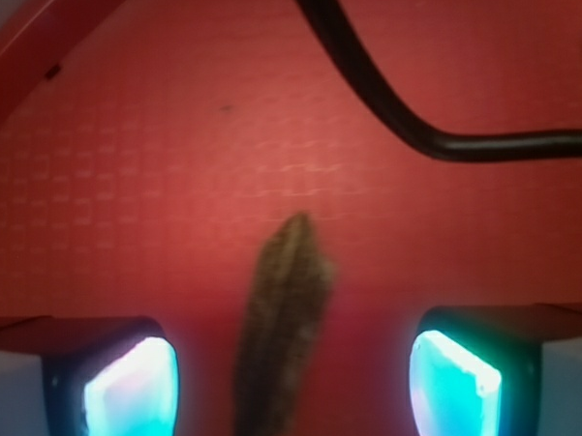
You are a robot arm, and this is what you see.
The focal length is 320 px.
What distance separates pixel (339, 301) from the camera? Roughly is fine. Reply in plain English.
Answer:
The depth is 102 mm.
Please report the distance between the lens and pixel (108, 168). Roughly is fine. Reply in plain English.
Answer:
Close to 103 mm.
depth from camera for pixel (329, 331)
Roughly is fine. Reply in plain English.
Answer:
Close to 101 mm.
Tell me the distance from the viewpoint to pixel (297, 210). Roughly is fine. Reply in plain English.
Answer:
It's about 103 mm away.
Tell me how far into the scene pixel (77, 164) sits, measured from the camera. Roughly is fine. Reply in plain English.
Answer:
Looks like 103 mm.
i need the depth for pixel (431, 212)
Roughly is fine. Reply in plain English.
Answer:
The camera is 104 mm from pixel (431, 212).
